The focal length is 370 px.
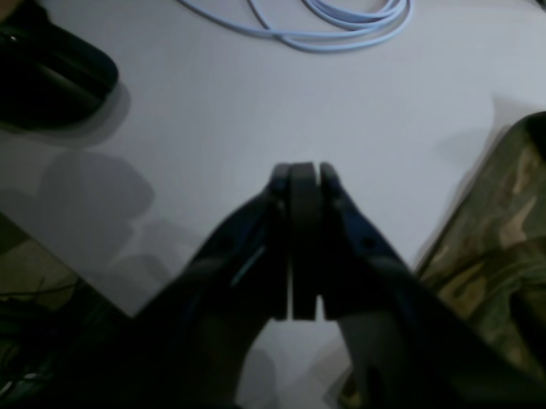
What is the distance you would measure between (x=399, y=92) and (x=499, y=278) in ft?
0.522

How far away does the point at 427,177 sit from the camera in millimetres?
253

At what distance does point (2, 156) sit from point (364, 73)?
0.855ft

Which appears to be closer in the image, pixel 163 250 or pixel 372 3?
pixel 163 250

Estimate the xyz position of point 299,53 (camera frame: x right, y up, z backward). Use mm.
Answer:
(22, 123, -296)

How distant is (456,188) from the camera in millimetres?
250

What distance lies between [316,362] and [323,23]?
26.5cm

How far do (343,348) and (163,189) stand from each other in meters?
0.147

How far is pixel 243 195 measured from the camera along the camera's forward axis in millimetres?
240

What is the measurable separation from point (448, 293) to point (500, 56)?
0.231m

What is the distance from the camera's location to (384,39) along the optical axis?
30.5 cm

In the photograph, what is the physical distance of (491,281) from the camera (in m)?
0.202

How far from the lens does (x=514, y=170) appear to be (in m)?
0.252

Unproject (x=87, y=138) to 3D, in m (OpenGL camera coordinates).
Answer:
(-0.122, 0.044, -0.252)

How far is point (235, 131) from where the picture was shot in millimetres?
261

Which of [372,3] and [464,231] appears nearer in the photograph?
[464,231]

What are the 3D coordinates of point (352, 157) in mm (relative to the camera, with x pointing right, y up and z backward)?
(57, 33, -257)

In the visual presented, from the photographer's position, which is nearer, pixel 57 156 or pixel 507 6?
pixel 57 156

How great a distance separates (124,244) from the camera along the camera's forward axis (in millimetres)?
222

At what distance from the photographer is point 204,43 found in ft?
0.967

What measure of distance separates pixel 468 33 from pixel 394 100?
0.378 ft
